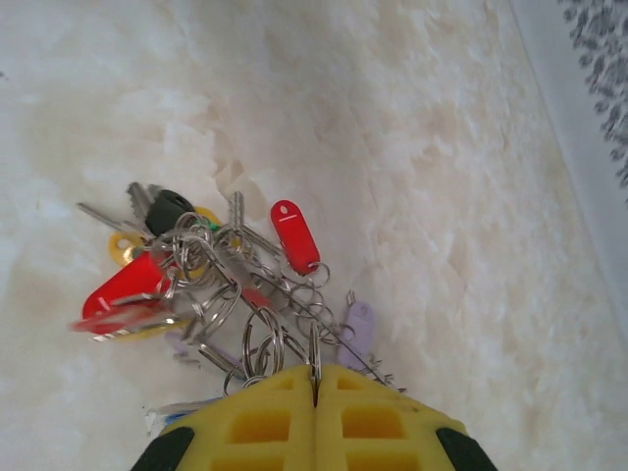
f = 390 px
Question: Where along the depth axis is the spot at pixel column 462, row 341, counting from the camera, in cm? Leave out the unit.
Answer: 31.2

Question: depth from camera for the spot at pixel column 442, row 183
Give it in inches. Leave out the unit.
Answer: 13.2

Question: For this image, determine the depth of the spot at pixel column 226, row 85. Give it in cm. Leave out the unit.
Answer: 24.1

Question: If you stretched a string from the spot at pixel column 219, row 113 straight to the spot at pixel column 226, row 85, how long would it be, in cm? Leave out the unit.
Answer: 2.1

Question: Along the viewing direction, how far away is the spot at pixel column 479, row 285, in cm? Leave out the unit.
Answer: 33.7

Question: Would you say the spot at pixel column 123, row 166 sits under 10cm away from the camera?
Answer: no

